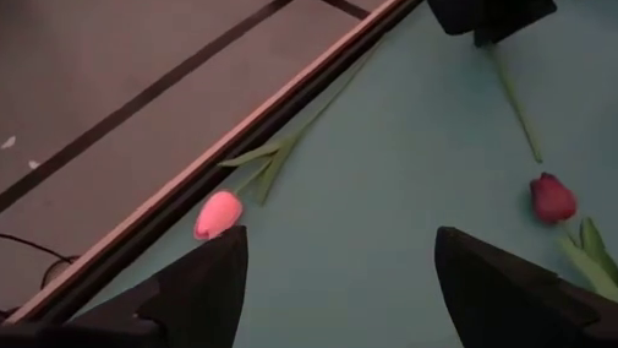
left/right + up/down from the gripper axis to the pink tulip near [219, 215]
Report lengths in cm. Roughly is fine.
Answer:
The gripper should go 9cm left and 10cm down.
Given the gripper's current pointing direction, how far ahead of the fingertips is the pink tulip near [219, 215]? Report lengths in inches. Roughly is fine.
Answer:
Around 9in forward.
